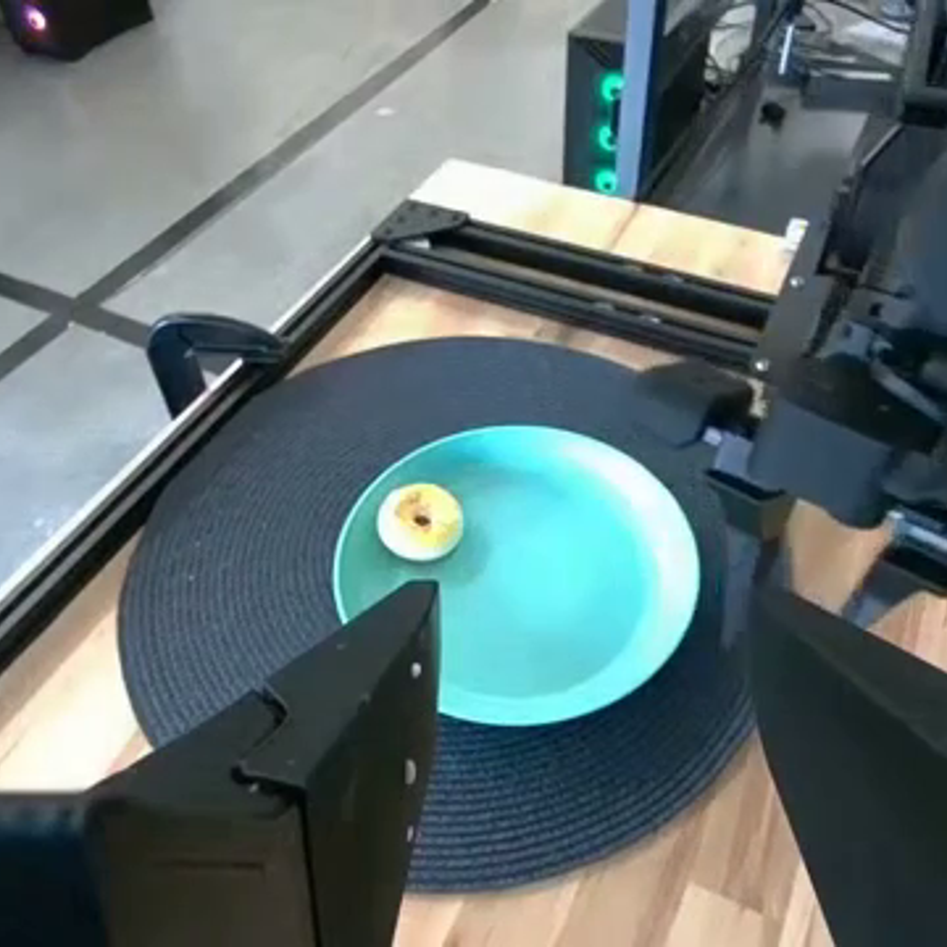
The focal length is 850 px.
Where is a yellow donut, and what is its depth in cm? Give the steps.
Location: (419, 522)
Edge pixels: (377, 523), (461, 523)
Apparent size = 461 - 377 = 84 px
Actual size ≈ 5.0 cm
Distance = focal length * actual size / apparent size = 850 * 5.0 / 84 = 50.6 cm
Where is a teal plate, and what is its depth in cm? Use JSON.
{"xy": [580, 593], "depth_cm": 48.9}
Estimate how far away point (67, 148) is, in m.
2.83
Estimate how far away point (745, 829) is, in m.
0.40
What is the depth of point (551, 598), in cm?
48.7
